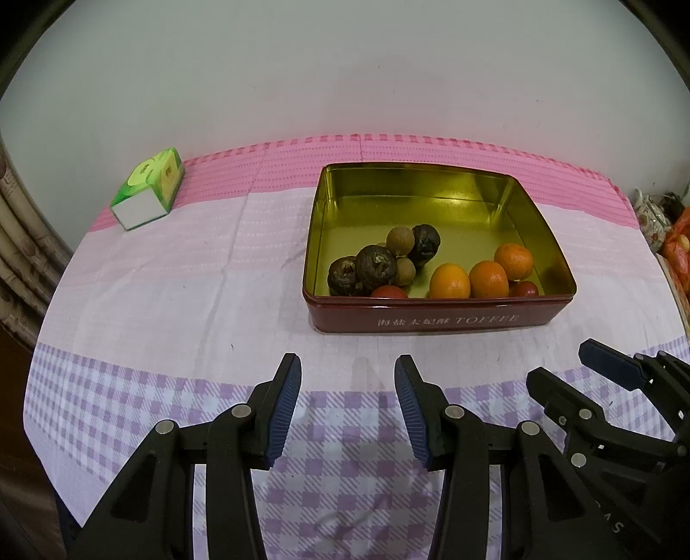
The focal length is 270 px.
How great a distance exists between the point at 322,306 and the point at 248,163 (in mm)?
331

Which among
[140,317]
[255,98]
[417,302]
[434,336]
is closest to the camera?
[417,302]

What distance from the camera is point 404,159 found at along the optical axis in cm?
36.0

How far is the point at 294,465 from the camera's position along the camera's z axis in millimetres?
159

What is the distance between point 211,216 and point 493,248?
0.346 metres

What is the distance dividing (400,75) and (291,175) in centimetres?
24.1

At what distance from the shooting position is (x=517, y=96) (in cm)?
29.5

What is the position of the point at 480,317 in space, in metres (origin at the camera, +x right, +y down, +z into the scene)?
(0.104, 0.020, 0.189)

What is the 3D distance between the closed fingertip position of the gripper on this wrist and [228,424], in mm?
74

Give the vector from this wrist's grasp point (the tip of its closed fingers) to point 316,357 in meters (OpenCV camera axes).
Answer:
(-0.024, 0.017, 0.074)

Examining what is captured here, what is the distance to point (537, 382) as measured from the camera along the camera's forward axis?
4.34 inches

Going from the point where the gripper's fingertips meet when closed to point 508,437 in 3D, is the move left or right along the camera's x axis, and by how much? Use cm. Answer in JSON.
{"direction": "right", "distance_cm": 5.1}

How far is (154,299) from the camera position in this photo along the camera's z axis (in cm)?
24.3

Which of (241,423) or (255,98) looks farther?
(255,98)

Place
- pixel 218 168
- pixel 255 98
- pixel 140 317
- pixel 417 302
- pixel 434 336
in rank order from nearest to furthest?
pixel 417 302 < pixel 434 336 < pixel 140 317 < pixel 255 98 < pixel 218 168

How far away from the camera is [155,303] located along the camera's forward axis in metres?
0.240

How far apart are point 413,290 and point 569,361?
6.88 inches

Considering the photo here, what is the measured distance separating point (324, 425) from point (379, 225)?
20.4 cm

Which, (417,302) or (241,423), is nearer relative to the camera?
(241,423)

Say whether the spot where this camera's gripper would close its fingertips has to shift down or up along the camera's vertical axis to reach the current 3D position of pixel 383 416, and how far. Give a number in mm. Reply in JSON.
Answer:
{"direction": "down", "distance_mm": 56}

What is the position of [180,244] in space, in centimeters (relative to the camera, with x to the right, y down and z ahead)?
(-21.4, -6.0, 28.6)

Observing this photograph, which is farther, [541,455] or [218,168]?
[218,168]

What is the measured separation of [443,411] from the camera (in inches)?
2.95

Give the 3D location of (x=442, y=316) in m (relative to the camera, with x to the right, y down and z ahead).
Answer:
(0.070, 0.019, 0.187)

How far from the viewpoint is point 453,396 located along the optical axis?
0.180m

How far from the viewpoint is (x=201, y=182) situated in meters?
0.366

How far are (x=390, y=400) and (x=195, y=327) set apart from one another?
188 millimetres
